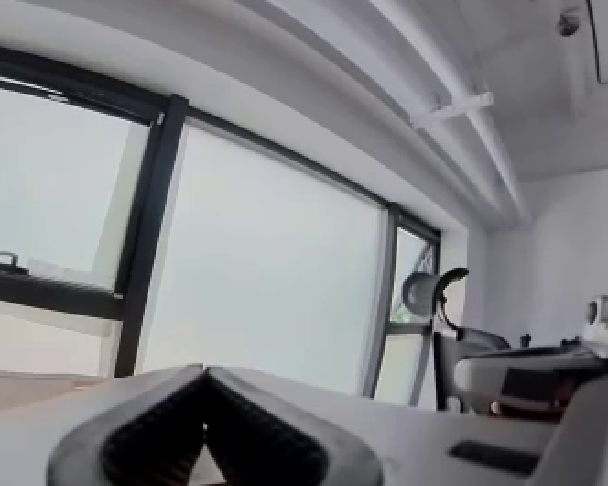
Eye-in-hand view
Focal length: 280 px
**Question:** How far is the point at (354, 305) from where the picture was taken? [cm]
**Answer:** 192.3 cm

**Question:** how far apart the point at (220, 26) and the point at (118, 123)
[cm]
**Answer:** 58.0 cm

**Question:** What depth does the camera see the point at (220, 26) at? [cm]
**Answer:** 87.7 cm

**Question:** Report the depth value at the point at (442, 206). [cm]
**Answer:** 218.4 cm

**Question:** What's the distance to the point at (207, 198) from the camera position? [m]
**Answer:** 1.191 m

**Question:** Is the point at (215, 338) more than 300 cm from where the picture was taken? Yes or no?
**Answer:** no

